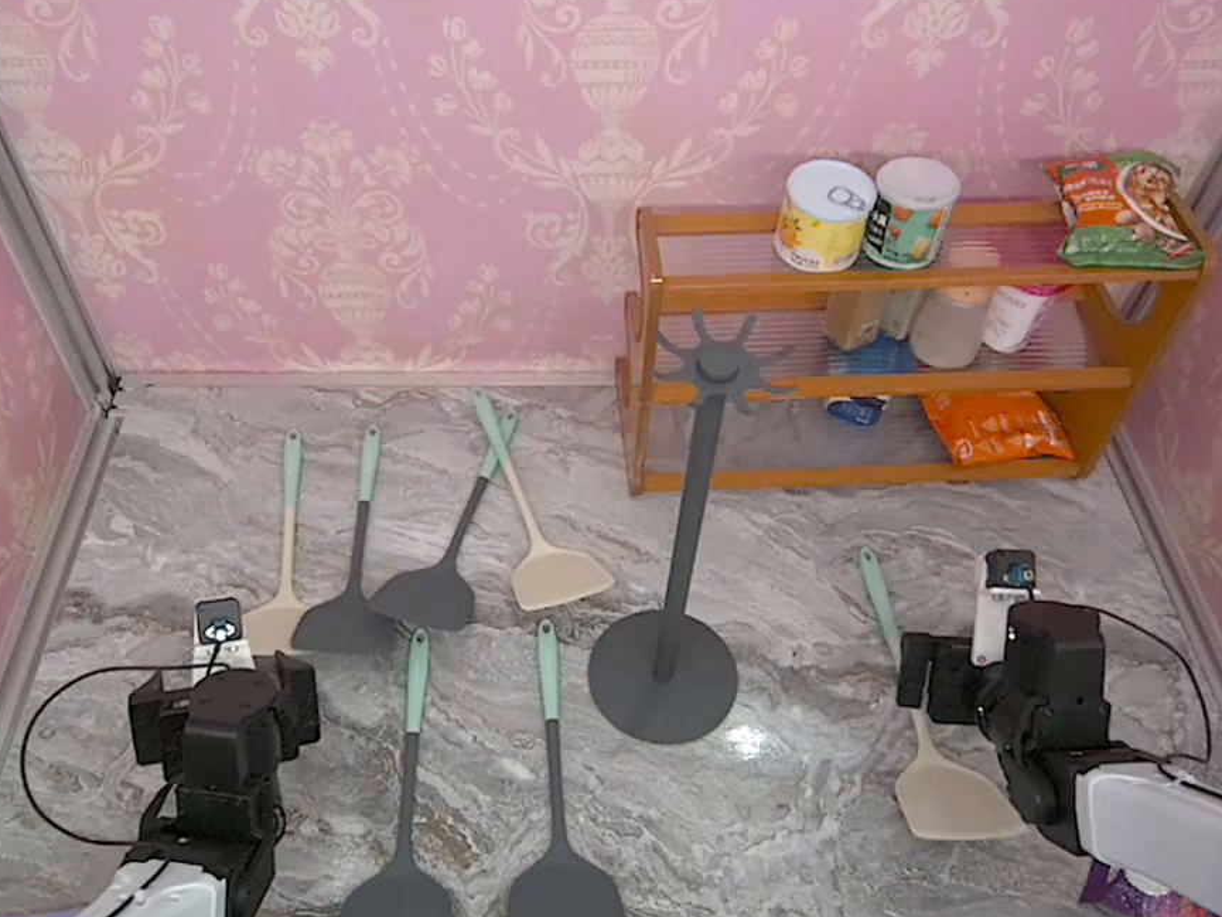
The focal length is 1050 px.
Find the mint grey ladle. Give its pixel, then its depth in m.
(400, 913), 0.855 m
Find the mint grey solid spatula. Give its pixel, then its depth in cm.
(570, 897), 83.5 cm
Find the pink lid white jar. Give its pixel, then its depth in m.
(949, 324), 1.007 m
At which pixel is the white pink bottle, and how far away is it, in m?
(1016, 307), 0.985 m
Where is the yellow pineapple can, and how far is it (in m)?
(822, 225), 0.876 m
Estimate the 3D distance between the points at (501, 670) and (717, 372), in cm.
43.0
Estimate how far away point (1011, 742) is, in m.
0.75
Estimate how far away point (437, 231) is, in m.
1.09
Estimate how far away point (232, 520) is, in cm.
110.2
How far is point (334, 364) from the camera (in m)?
1.25
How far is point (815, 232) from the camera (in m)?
0.88
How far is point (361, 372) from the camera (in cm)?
125.6
